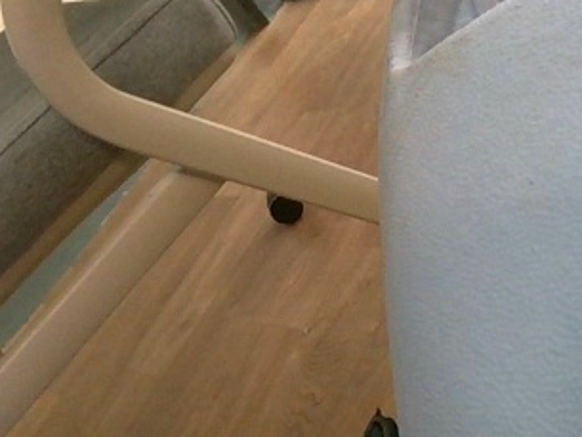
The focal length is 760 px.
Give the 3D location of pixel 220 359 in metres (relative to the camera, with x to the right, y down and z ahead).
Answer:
(-0.097, 0.197, 1.056)

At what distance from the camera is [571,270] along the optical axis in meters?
0.061

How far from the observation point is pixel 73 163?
43.3 cm

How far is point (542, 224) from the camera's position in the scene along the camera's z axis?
0.062 metres

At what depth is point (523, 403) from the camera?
0.062 meters

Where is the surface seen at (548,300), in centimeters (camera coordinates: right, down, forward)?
(2.1, 0.7, 6.1)

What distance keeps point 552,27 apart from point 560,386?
0.101 feet

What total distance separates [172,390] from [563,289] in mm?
1058

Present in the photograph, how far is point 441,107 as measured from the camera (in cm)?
7.3

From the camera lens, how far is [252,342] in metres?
1.033

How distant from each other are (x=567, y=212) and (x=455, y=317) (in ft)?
0.045

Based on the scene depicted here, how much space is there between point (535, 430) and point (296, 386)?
85.1 centimetres

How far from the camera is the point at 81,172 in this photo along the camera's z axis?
0.435m

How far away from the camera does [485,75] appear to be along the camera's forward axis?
7.0cm

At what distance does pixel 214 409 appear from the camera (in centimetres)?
97.0

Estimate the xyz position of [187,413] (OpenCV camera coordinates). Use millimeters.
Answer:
(-136, 258, 1002)
